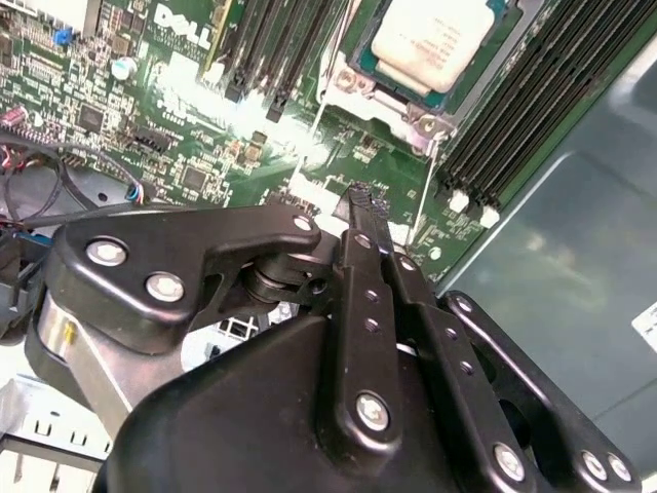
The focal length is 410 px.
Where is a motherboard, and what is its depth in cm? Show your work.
Location: (233, 103)
Endpoints: (26, 140), (557, 140)
Apparent size = 557 - 26 = 531 px
True size ~ 27.8 cm
Depth = focal length * true size / apparent size = 410 * 27.8 / 531 = 21.5 cm
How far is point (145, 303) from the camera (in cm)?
6.5
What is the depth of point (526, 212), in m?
0.217
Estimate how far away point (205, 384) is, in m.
0.060
